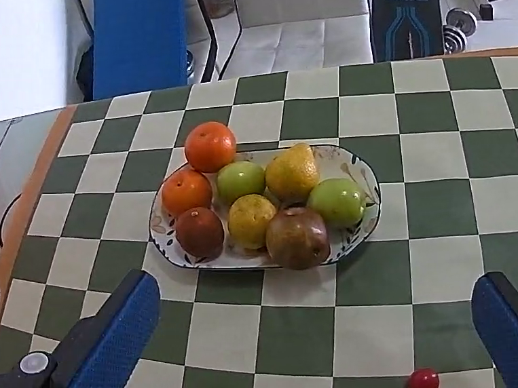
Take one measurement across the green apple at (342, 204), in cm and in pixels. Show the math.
Real size ≈ 5.7 cm
Endpoints: (320, 183), (359, 221)
Size in pixels = √((359 - 320)² + (221 - 183)²) = 54 px
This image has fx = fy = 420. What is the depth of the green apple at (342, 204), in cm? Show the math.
Distance from the camera = focal length · real size / size in pixels = 420 · 5.7 / 54 = 44.3 cm
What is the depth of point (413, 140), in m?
0.524
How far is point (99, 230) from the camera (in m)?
0.514
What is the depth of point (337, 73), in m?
0.619
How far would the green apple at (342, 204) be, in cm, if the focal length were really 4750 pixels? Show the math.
Distance from the camera = focal length · real size / size in pixels = 4750 · 5.7 / 54 = 501.4 cm
